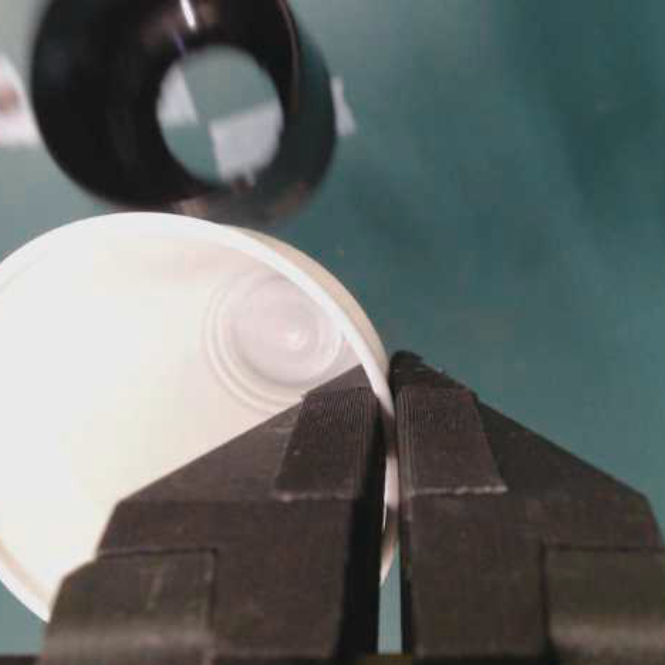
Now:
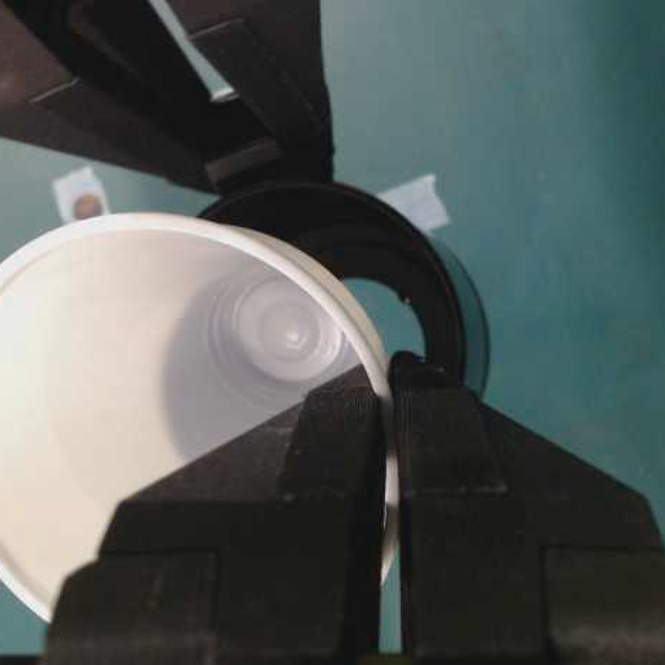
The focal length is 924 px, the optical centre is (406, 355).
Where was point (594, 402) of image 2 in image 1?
[483, 303]
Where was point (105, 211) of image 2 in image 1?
[25, 102]
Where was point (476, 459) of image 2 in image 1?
on the gripper
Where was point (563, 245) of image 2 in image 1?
[461, 156]
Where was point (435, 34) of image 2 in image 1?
out of view
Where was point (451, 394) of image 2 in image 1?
on the gripper
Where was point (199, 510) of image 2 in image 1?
on the gripper
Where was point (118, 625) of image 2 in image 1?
on the gripper
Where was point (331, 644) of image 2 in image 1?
on the gripper
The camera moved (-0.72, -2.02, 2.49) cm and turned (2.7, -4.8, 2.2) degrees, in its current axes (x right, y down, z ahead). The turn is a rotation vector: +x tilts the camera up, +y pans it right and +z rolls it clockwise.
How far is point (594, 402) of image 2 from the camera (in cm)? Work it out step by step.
Same point in image 1: (483, 303)
Lens distortion: small
Corrected for the turn = (483, 303) rotated by (-2.7, 4.8, -2.2) degrees = (560, 342)
Shift in y = 342 − 402 = -60 px
Pixels from centre = 342 − 355 = -13 px
Depth = (focal length × move down − pixels from centre × move ahead) / shift = (924 × (-2.02) − (-13) × 2.49) / (-60) = (-1866.48 − (-32.37)) / (-60) = -1834.11 / (-60) = 30.6 cm
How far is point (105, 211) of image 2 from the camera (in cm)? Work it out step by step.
Same point in image 1: (25, 102)
Lens distortion: small
Corrected for the turn = (25, 102) rotated by (-2.7, 4.8, -2.2) degrees = (108, 168)
Shift in y = 168 − 211 = -43 px
Pixels from centre = 168 − 355 = -187 px
Depth = (focal length × move down − pixels from centre × move ahead) / shift = (924 × (-2.02) − (-187) × 2.49) / (-43) = (-1866.48 − (-465.63)) / (-43) = -1400.85 / (-43) = 32.6 cm
